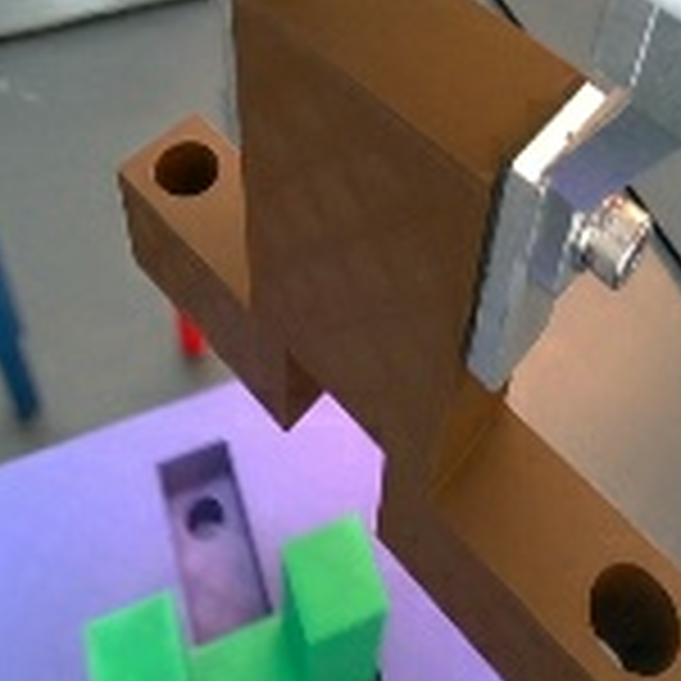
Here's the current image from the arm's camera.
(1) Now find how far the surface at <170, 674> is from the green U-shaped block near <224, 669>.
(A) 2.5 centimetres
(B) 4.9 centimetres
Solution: (B)
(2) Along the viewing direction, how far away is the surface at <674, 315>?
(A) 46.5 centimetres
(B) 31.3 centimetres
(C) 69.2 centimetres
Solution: (A)
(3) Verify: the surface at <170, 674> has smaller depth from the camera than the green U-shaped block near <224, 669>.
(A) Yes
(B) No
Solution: (A)
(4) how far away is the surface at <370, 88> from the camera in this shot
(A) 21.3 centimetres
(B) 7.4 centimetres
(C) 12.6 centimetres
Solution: (C)
